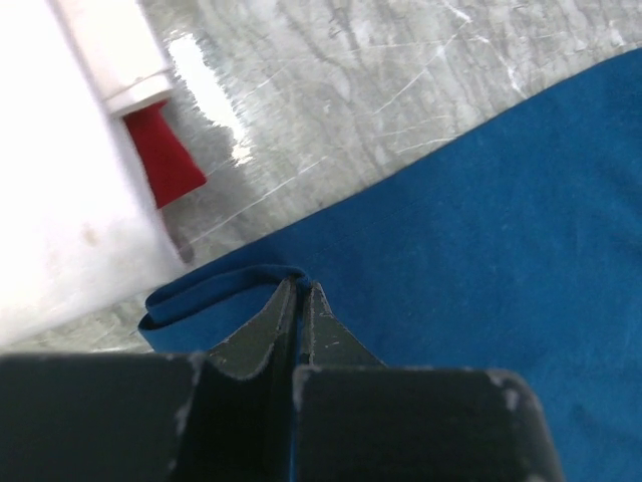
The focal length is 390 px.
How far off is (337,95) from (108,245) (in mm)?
130

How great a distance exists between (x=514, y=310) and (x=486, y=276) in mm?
34

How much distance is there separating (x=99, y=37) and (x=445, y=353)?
225 millimetres

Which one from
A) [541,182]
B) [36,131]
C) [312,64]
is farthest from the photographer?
[541,182]

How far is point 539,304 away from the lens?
0.814 ft

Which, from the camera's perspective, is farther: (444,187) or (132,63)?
(444,187)

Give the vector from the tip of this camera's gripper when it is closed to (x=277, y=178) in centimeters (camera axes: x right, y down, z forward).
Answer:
(-1.4, -4.9, 3.8)

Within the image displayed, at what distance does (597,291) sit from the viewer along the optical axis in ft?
0.853

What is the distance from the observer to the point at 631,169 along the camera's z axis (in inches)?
9.75

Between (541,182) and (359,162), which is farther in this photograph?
(541,182)

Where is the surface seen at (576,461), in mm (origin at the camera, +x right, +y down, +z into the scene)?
(196, 166, 296)

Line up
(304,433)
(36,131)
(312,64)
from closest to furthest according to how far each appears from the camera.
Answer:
(304,433) < (36,131) < (312,64)

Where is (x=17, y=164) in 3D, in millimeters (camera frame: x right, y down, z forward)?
(-66, -17, 85)

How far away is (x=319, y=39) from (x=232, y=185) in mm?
78

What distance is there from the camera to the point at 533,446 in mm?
29

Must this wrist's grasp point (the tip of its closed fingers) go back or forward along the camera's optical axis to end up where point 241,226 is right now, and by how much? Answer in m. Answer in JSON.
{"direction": "forward", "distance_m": 0.038}

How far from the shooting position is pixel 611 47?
0.225 metres

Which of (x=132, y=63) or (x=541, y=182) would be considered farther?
(x=541, y=182)

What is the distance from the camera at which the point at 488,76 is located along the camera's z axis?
0.678 feet

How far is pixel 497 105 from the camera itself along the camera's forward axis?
21.2 cm

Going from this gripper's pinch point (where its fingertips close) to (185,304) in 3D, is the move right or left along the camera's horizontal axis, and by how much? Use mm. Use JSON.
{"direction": "left", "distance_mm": 56}

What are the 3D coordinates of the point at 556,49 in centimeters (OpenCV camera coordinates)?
(13.1, -10.7, 21.5)

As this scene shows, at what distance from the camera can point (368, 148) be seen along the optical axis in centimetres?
19.7

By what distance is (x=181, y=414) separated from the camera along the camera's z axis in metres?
0.033

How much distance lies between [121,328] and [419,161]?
0.168 meters

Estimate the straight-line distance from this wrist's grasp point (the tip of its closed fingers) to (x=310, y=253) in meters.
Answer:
0.051

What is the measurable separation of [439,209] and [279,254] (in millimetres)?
91
